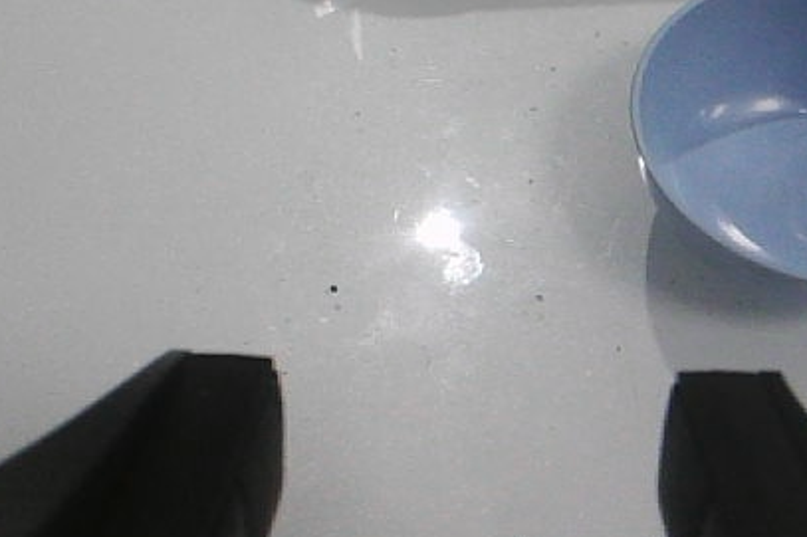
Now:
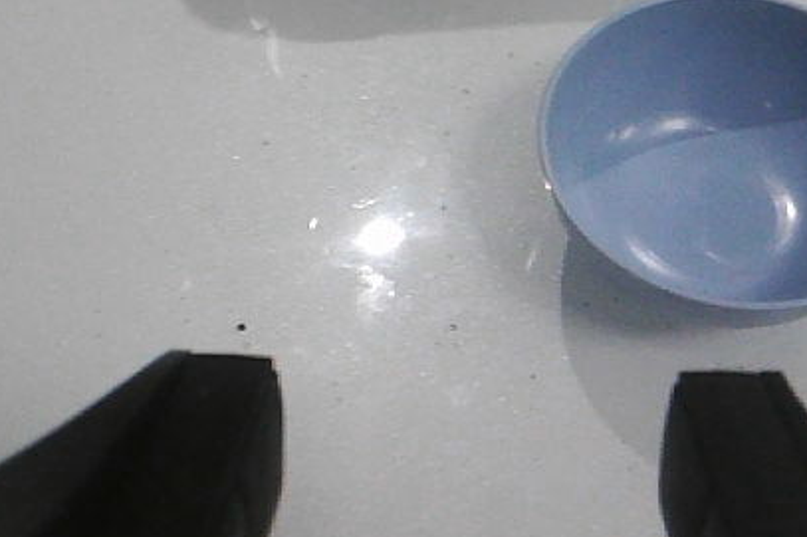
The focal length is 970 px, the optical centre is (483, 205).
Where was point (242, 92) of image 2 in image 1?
[332, 65]
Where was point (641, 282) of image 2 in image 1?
[736, 256]
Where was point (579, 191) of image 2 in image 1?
[670, 167]
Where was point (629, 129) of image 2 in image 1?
[721, 109]
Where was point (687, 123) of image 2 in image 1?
[779, 105]
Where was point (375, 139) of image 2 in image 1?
[462, 114]
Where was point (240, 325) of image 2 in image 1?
[330, 291]
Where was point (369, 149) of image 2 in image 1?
[456, 123]
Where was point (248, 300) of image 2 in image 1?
[338, 266]
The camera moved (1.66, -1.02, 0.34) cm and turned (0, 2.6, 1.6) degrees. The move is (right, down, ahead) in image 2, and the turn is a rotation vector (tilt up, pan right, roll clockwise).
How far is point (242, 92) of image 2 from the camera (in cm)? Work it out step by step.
In image 1: (332, 65)
Lens distortion: small
Without the rotation = (332, 65) rotated by (0, -2.6, -1.6) degrees = (283, 69)
Parallax in x = 283 - 242 = 41 px
Pixels from centre = 283 - 483 = -200 px
Depth = (focal length × move right - pixels from centre × move ahead) / parallax = (970 × 1.66 - (-200) × 0.34) / 41 = (1610.2 - (-68)) / 41 = 1678.2 / 41 = 40.9 cm
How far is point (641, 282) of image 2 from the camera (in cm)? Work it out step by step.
In image 1: (736, 256)
Lens distortion: small
Without the rotation = (736, 256) rotated by (0, -2.6, -1.6) degrees = (691, 249)
Parallax in x = 691 - 641 = 50 px
Pixels from centre = 691 - 483 = 208 px
Depth = (focal length × move right - pixels from centre × move ahead) / parallax = (970 × 1.66 - 208 × 0.34) / 50 = (1610.2 - 70.72) / 50 = 1539.48 / 50 = 30.8 cm
